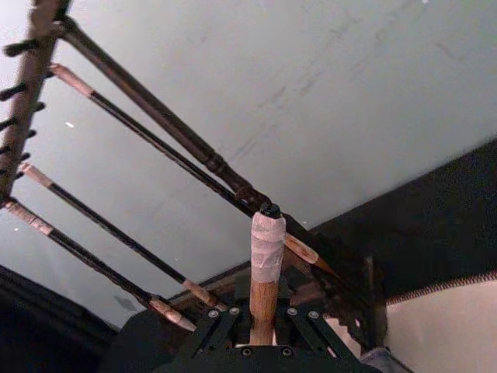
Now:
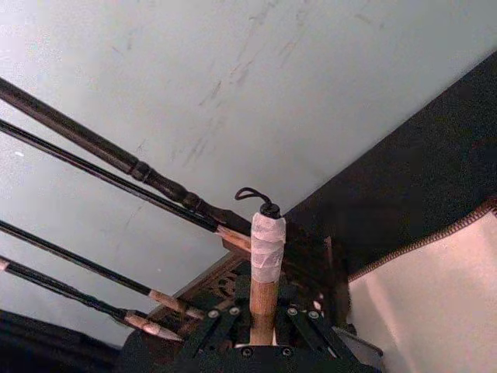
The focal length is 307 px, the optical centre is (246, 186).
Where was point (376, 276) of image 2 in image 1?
[417, 304]
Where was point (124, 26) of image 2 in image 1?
[204, 19]
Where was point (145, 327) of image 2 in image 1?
[167, 314]
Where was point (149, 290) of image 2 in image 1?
[184, 278]
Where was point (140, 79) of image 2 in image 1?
[206, 72]
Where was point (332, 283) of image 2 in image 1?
[371, 303]
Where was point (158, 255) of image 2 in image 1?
[179, 245]
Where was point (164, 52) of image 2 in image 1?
[236, 50]
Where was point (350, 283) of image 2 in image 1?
[388, 306]
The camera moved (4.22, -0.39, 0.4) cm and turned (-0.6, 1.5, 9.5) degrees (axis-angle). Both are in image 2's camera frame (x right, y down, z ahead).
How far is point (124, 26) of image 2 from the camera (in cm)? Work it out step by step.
Same point in image 1: (204, 19)
Lens distortion: small
Without the rotation = (204, 19) rotated by (0.6, -1.5, -9.5) degrees = (168, 24)
Parallax in x = 168 - 124 = 44 px
Pixels from centre = 168 - 246 = -78 px
Depth = (focal length · move right - pixels from centre · move ahead) / parallax = (307 · 4.22 - (-78) · 0.4) / 44 = (1295.54 - (-31.2)) / 44 = 1326.74 / 44 = 30.2 cm
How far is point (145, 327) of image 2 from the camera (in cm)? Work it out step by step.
Same point in image 1: (167, 314)
Lens distortion: small
Without the rotation = (167, 314) rotated by (0.6, -1.5, -9.5) degrees = (181, 323)
Parallax in x = 181 - 145 = 36 px
Pixels from centre = 181 - 246 = -65 px
Depth = (focal length · move right - pixels from centre · move ahead) / parallax = (307 · 4.22 - (-65) · 0.4) / 36 = (1295.54 - (-26)) / 36 = 1321.54 / 36 = 36.7 cm
